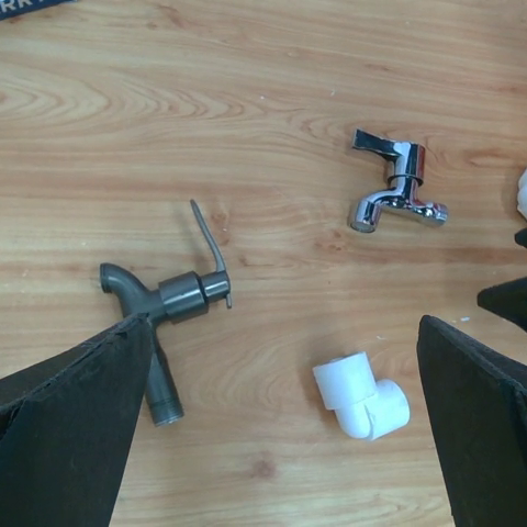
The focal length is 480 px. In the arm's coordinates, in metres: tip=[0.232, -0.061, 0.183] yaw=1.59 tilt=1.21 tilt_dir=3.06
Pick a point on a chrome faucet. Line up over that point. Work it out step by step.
Chrome faucet: at (400, 153)
Going straight down, the gripper lands at: (209, 373)
Offset right in the picture ≈ 0.137 m
Offset up in the picture ≈ 0.174 m
Picture right, in the arm's axes = (cos(yaw), sin(yaw)) = (cos(1.59), sin(1.59)) = (-0.019, 1.000)
Picture up, in the arm's axes = (-sin(yaw), cos(yaw)) = (-1.000, -0.019)
Move = offset right * picture right + offset up * picture up = 0.137 * (-0.019, 1.000) + 0.174 * (-1.000, -0.019) = (-0.177, 0.134) m
Goal = tip + move = (0.232, -0.061) + (-0.177, 0.134) = (0.055, 0.073) m
Length of the move = sqrt((-0.177)^2 + 0.134^2) = 0.222 m
Lined up before the move (within 0.02 m)? 0.222 >= 0.02, so no
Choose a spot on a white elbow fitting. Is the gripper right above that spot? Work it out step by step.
White elbow fitting: at (367, 403)
Going straight down, the gripper lands at: (209, 373)
Offset right in the picture ≈ 0.097 m
Offset up in the picture ≈ -0.019 m
Picture right, in the arm's axes = (cos(yaw), sin(yaw)) = (cos(1.59), sin(1.59)) = (-0.019, 1.000)
Picture up, in the arm's axes = (-sin(yaw), cos(yaw)) = (-1.000, -0.019)
Move = offset right * picture right + offset up * picture up = 0.097 * (-0.019, 1.000) + (-0.019) * (-1.000, -0.019) = (0.017, 0.097) m
Goal = tip + move = (0.232, -0.061) + (0.017, 0.097) = (0.249, 0.036) m
Length of the move = sqrt(0.017^2 + 0.097^2) = 0.098 m
Lined up (within 0.02 m)? 0.098 >= 0.02, so no
